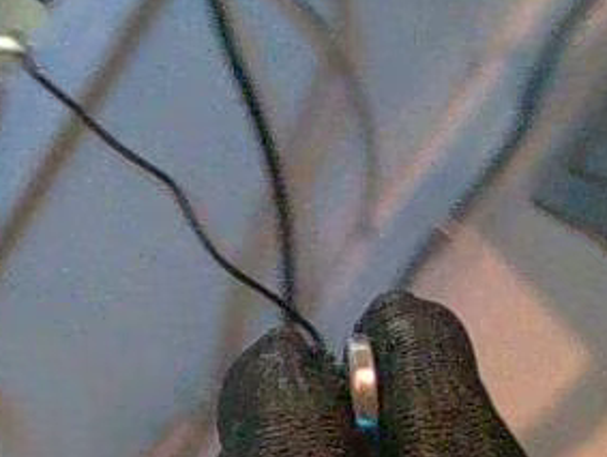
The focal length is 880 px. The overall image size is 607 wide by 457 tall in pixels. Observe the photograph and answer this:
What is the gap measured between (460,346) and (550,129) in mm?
362

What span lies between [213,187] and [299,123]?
55 millimetres

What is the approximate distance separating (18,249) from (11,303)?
0.031m

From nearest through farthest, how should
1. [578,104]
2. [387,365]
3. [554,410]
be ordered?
[387,365] → [554,410] → [578,104]

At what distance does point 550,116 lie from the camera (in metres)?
0.436

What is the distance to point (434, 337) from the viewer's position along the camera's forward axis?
0.274ft

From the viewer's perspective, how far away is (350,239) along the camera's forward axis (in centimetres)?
47.3

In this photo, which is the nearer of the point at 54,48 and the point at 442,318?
the point at 442,318

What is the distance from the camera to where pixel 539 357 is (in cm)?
31.3

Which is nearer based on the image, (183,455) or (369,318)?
(369,318)

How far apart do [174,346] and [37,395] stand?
0.084 m

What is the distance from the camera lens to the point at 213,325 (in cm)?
47.4

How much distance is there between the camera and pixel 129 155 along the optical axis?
0.447 metres

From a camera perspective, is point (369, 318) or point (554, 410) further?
point (554, 410)

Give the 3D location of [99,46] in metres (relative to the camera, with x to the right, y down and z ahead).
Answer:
(-0.100, -0.088, 0.436)

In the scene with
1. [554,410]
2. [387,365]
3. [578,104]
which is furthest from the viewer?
[578,104]

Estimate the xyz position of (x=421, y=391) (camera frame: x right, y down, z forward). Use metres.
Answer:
(0.010, 0.015, 0.076)

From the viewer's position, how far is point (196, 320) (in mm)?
473

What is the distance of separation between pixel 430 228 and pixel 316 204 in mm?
61

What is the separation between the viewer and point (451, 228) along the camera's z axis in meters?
0.459

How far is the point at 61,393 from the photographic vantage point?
18.95 inches

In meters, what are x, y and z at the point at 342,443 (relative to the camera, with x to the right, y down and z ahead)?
(0.003, 0.019, 0.074)

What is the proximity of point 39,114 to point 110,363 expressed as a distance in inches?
5.50
